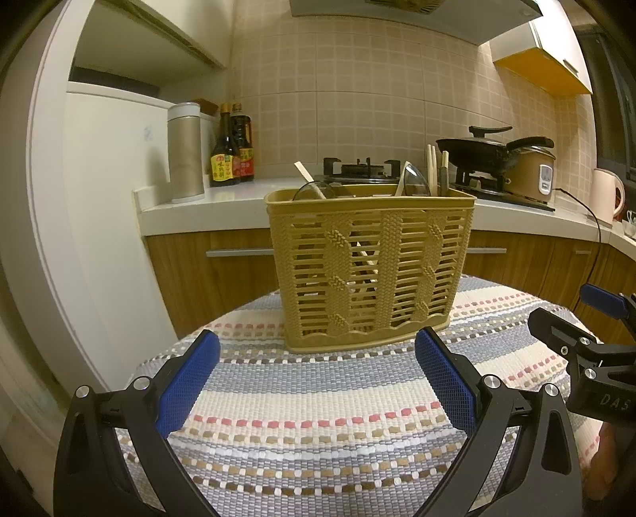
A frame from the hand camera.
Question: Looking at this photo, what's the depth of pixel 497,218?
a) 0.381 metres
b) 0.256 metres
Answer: a) 0.381 metres

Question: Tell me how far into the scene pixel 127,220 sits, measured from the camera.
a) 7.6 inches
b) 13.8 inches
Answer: b) 13.8 inches

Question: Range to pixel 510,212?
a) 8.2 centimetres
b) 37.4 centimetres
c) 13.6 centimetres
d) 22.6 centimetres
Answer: b) 37.4 centimetres

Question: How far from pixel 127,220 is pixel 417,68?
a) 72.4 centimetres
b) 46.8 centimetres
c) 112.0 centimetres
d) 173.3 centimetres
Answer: c) 112.0 centimetres

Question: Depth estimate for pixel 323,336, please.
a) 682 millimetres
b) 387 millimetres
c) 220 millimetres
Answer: c) 220 millimetres

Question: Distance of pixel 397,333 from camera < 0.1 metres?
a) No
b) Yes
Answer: a) No

